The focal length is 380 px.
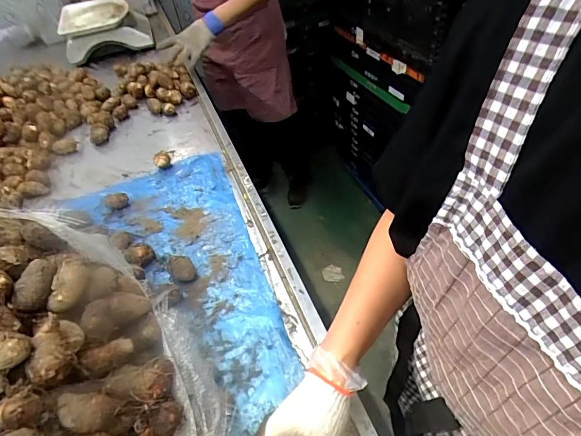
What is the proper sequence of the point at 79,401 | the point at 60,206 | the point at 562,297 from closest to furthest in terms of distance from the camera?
the point at 562,297
the point at 79,401
the point at 60,206

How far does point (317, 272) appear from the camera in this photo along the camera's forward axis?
1.559 meters

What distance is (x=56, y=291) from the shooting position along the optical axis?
0.433 m

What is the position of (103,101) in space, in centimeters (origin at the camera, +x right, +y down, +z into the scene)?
(-52.4, -32.7, 106.0)

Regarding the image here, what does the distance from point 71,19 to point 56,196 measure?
65.4 centimetres

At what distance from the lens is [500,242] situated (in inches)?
9.26

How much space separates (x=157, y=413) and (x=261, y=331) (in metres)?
0.208

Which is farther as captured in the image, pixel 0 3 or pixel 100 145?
pixel 0 3

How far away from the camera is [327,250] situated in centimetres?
164.4

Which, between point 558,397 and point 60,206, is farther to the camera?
point 60,206

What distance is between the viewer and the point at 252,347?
56.5 centimetres

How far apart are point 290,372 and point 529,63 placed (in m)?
0.464

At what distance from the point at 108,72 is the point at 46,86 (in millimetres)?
211

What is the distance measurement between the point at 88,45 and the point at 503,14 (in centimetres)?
126.5

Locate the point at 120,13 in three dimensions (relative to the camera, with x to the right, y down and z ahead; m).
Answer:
(-0.535, -0.642, 1.190)

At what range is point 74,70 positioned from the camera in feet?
3.870

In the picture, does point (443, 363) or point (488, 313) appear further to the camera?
point (443, 363)

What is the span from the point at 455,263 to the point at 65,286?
0.410 meters

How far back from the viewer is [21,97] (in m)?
1.086

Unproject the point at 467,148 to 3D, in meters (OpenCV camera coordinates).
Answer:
(0.118, -0.047, 0.253)

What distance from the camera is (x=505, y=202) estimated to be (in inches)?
9.06

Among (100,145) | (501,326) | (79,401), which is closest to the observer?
(501,326)

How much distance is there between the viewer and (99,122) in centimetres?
98.3
